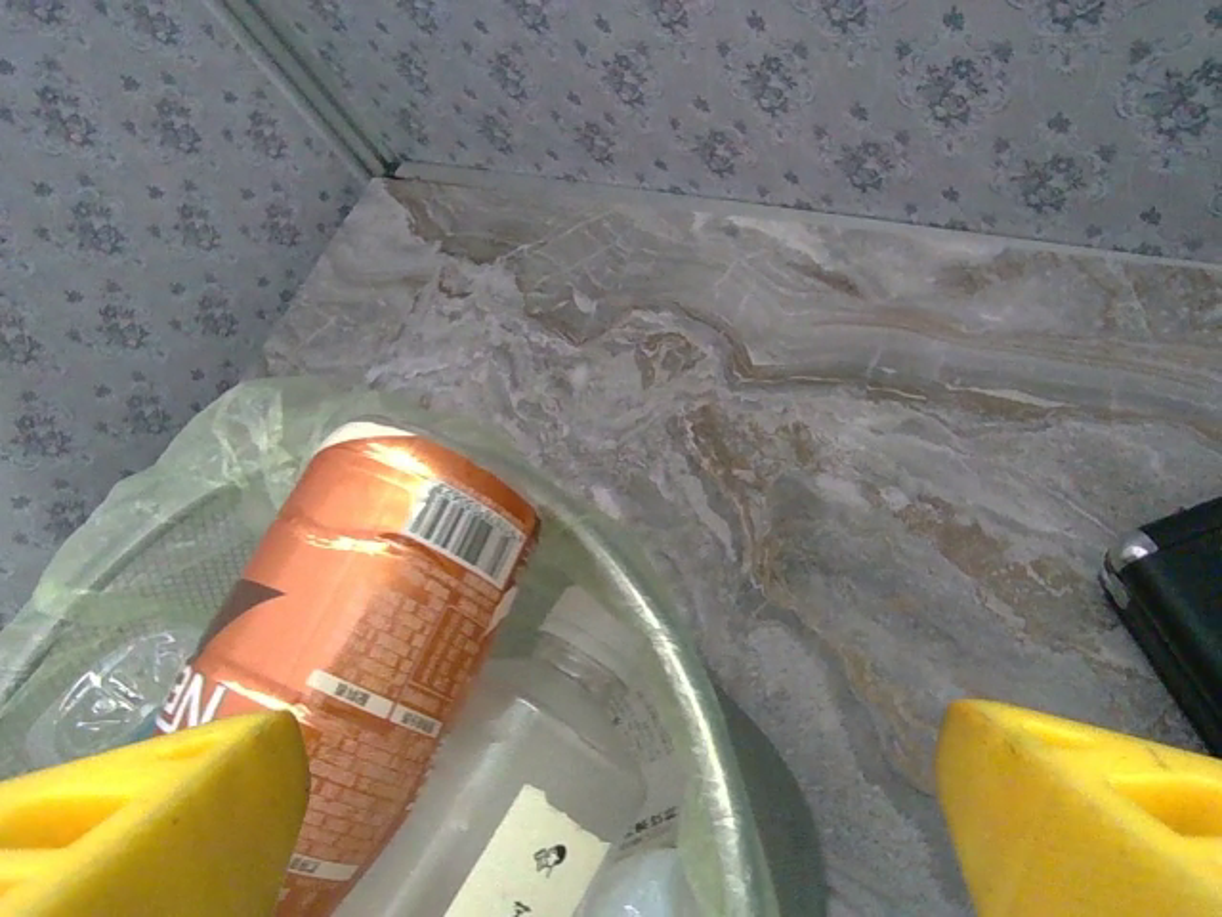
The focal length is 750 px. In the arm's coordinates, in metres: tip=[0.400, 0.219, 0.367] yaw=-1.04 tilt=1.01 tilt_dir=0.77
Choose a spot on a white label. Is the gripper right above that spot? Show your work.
White label: at (537, 868)
Going straight down, the gripper lands at: (738, 793)
Gap right in the picture ≈ -0.055 m
Gap up in the picture ≈ -0.011 m
Picture right, in the arm's axes = (cos(yaw), sin(yaw)) = (cos(-1.04), sin(-1.04)) = (0.506, -0.862)
Picture up, in the arm's axes = (-sin(yaw), cos(yaw)) = (0.862, 0.506)
Move = gap right × picture right + gap up × picture up = -0.055 × (0.506, -0.862) + (-0.011) × (0.862, 0.506) = (-0.037, 0.042) m
New position = tip + move = (0.400, 0.219) + (-0.037, 0.042) = (0.363, 0.261) m
Length of the move = √((-0.037)² + 0.042²) = 0.056 m
Lined up (within 0.02 m)? 0.056 ≥ 0.02, so no
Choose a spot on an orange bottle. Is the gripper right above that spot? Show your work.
Orange bottle: at (367, 602)
Going straight down, the gripper lands at: (738, 793)
Gap right in the picture ≈ -0.063 m
Gap up in the picture ≈ 0.035 m
Picture right, in the arm's axes = (cos(yaw), sin(yaw)) = (cos(-1.04), sin(-1.04)) = (0.506, -0.862)
Picture up, in the arm's axes = (-sin(yaw), cos(yaw)) = (0.862, 0.506)
Move = gap right × picture right + gap up × picture up = -0.063 × (0.506, -0.862) + 0.035 × (0.862, 0.506) = (-0.002, 0.072) m
New position = tip + move = (0.400, 0.219) + (-0.002, 0.072) = (0.398, 0.291) m
Length of the move = √((-0.002)² + 0.072²) = 0.072 m
Lined up (within 0.02 m)? 0.072 ≥ 0.02, so no
